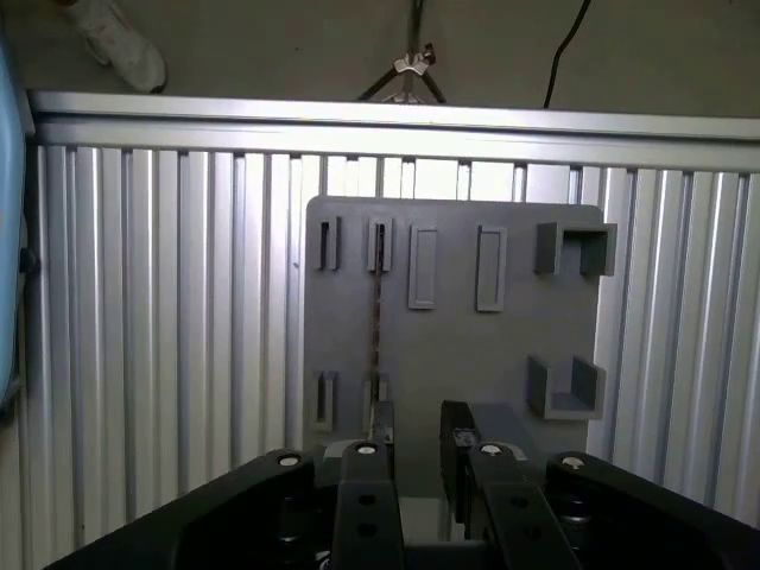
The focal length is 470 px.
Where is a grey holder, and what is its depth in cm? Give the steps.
Pixel: (578, 403)
Edges: (528, 387), (604, 389)
Span in pixels = √((604 − 528)² + (389 − 387)²) = 76 px
True span ≈ 4.8 cm
Distance = focal length × true span / span in pixels = 470 × 4.8 / 76 = 29.7 cm
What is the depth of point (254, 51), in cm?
106.3
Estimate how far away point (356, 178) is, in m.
0.331
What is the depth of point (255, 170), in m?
0.329
